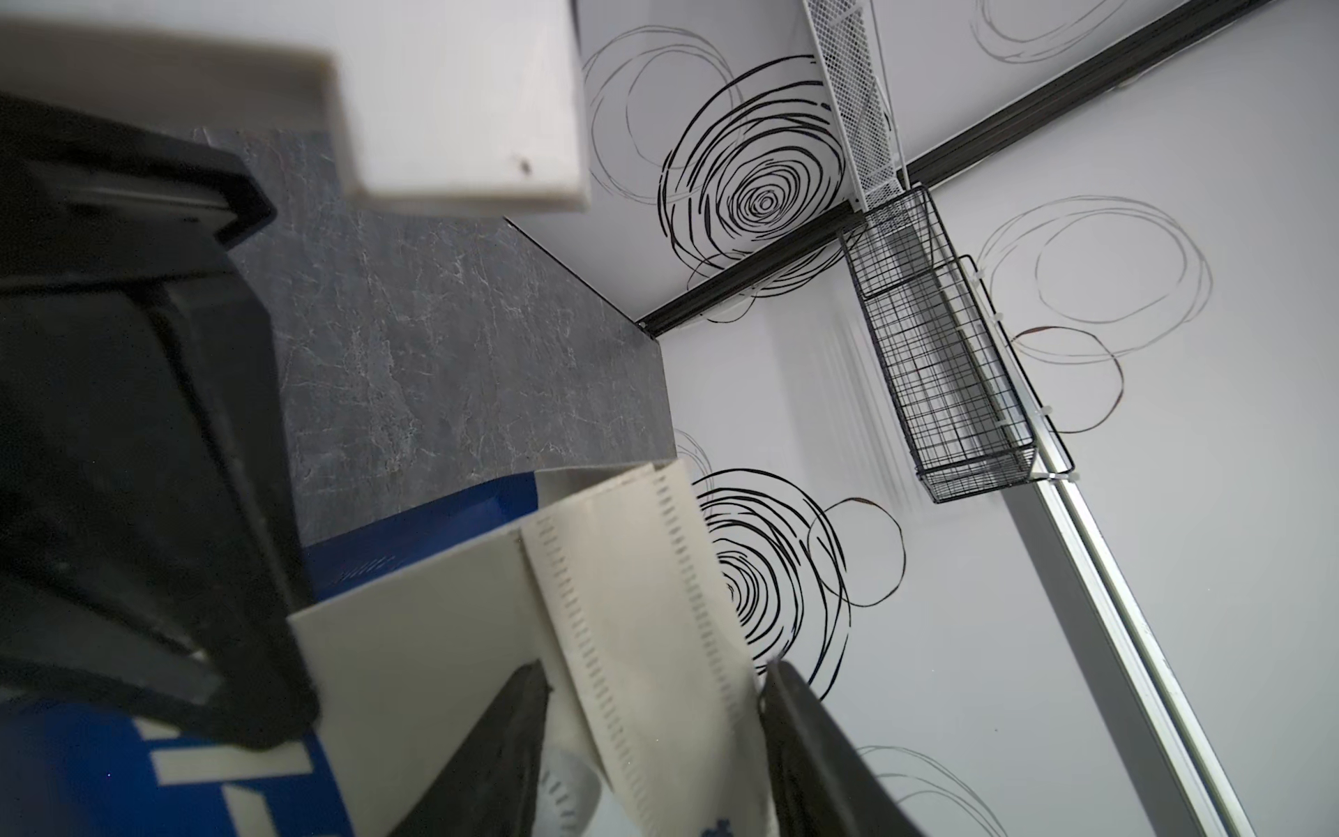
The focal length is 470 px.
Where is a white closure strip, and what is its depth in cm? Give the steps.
Pixel: (648, 632)
Endpoints: (578, 696), (743, 637)
Size in the image = √((743 − 578)² + (696 − 637)²) = 175 px
Real size ≈ 3.3 cm
Distance from the camera = focal length × real size ÷ size in the image = 470 × 3.3 ÷ 175 = 8.9 cm
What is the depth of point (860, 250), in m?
0.652
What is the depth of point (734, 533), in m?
0.671
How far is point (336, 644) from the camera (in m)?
0.091
